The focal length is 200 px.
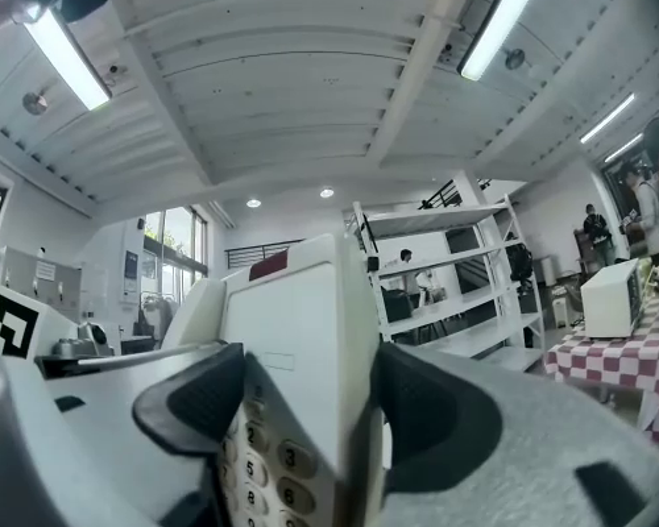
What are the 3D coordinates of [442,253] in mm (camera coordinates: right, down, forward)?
(2624, -199, 4372)

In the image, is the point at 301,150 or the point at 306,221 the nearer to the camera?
the point at 301,150

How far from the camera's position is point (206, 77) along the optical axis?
889 mm

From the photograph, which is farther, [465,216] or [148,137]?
[465,216]

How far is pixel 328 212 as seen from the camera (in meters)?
7.919

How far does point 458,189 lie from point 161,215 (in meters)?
6.118

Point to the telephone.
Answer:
(295, 352)

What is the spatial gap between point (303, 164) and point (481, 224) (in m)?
2.422

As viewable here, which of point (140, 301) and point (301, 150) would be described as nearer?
point (301, 150)

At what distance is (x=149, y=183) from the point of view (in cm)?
169.9

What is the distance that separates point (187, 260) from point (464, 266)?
8.132 meters

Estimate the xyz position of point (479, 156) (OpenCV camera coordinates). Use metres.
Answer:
(2.368, -1.591, 2.483)

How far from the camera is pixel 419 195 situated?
718.3 cm

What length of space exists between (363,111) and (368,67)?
1.489ft

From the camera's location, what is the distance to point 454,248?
6.316 meters

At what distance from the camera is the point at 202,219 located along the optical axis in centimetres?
635.5

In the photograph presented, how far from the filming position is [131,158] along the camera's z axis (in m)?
1.260

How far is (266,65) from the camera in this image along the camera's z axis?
96.1 centimetres
